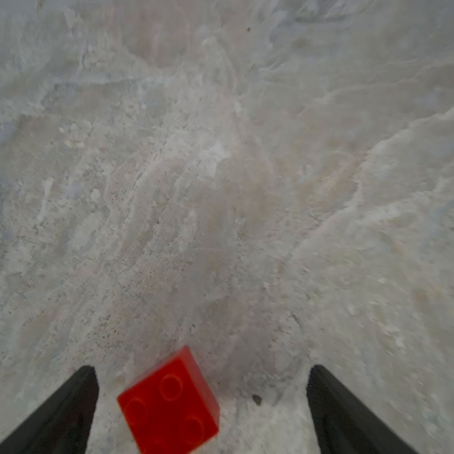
To aim at the square red lego brick near 170,405, must I shift up or down in what my camera sees?
=> down
Report the depth value at the square red lego brick near 170,405. No need to be exact.
=> ~10 cm
gripper has to go left to reach the square red lego brick near 170,405? Write 1 for yes and 0 for no.
=> 1
